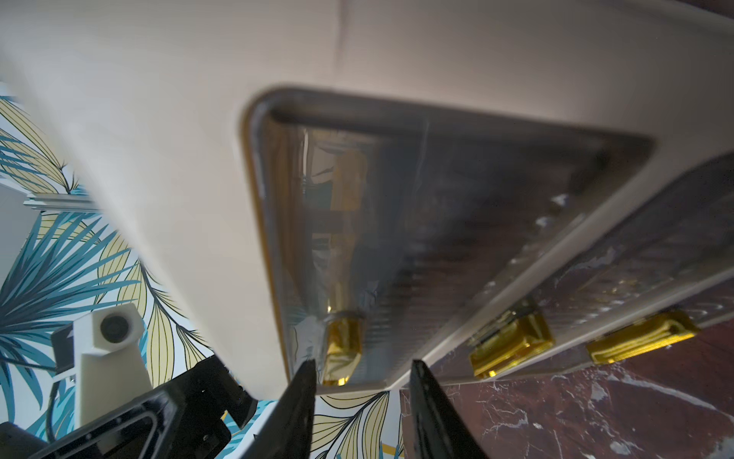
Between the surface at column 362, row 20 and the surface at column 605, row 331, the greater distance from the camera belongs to the surface at column 605, row 331.
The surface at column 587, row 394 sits 206 millimetres from the camera.
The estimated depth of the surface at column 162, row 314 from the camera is 641 millimetres.
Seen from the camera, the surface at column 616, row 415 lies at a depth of 186 millimetres.
